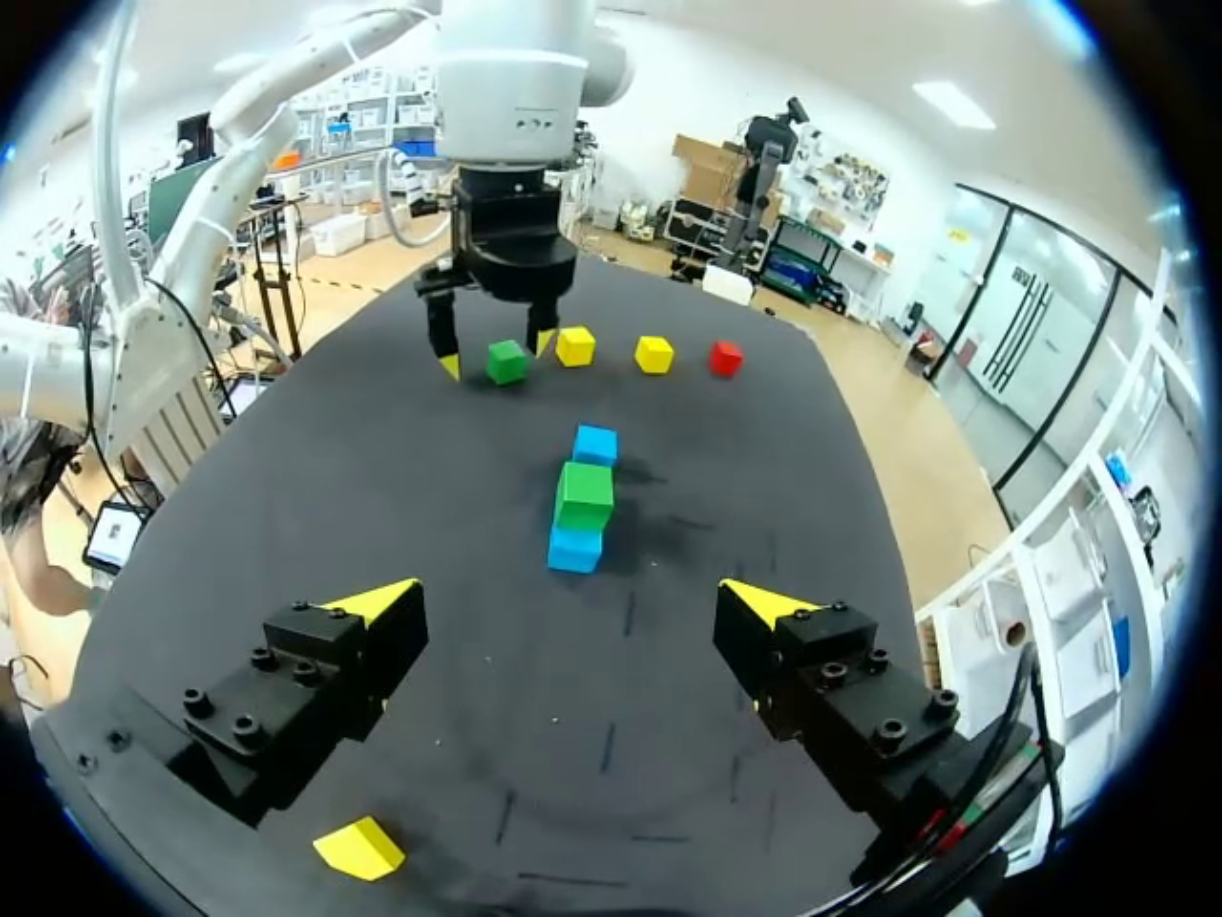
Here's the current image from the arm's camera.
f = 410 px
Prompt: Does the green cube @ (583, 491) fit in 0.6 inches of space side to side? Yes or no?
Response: no

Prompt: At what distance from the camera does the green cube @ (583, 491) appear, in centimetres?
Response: 23.5 centimetres

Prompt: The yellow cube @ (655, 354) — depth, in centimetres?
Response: 43.3 centimetres

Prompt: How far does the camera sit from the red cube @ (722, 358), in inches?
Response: 18.4 inches

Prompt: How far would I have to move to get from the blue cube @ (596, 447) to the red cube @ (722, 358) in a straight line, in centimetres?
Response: 25.3 centimetres

